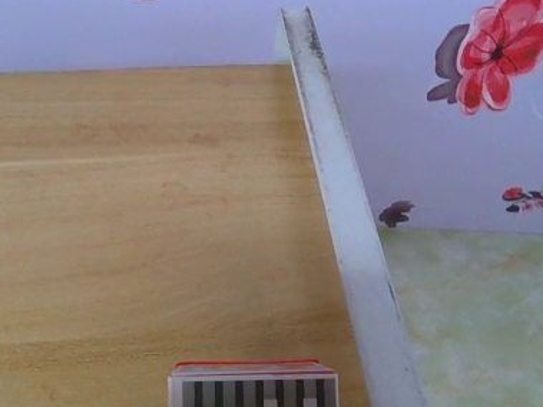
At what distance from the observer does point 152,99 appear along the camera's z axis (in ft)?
0.706

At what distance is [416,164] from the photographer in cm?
55.5

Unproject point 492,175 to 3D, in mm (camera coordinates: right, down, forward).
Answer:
(217, -27, 565)

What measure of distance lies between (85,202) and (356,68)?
0.344 m

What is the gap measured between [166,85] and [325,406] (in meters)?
0.169

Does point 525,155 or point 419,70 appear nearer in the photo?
point 419,70

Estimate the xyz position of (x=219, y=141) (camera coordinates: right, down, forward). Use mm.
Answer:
(-19, -22, 202)

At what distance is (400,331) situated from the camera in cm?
12.7

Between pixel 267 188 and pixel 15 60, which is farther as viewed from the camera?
pixel 15 60

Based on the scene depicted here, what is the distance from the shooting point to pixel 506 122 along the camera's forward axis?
0.517 m

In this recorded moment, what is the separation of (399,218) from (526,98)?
0.176 m

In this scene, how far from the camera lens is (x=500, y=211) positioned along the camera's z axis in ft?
1.978

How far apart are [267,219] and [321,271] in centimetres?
2.5

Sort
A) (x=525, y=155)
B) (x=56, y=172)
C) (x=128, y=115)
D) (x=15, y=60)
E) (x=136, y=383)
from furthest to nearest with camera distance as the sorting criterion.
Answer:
(x=525, y=155) > (x=15, y=60) > (x=128, y=115) > (x=56, y=172) > (x=136, y=383)

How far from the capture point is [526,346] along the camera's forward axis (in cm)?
53.2

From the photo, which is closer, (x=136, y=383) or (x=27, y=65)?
(x=136, y=383)

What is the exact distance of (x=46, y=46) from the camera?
0.461 meters

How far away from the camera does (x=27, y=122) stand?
0.202m

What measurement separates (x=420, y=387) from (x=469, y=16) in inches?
15.40

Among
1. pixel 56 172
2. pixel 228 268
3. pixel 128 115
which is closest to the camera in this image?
pixel 228 268

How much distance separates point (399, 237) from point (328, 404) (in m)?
0.547

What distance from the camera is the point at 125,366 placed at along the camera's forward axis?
14.2 cm

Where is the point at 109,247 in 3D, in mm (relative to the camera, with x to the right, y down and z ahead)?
(-49, 13, 167)
